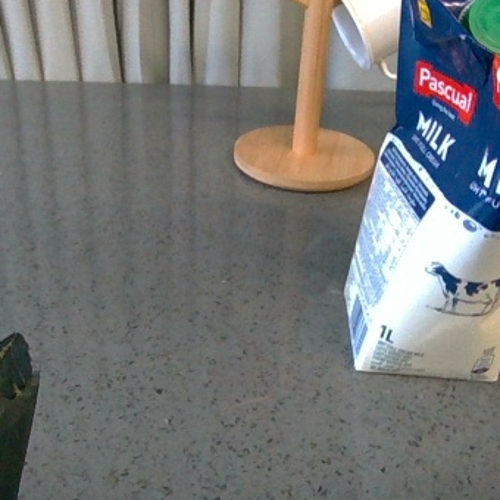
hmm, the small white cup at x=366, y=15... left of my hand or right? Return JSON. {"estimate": "right"}
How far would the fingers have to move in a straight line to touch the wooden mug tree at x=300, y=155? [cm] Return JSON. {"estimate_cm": 43.7}
